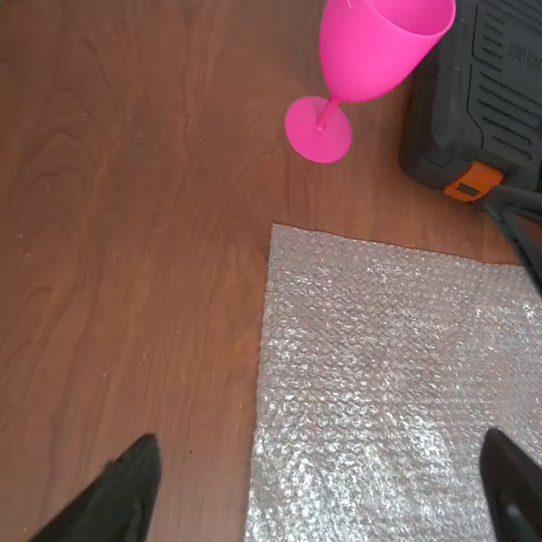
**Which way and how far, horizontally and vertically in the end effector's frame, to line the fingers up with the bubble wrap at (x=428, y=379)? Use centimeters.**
9.8 cm right, then 17.6 cm down.

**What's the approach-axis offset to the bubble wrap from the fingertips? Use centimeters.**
Roughly 18.1 cm.

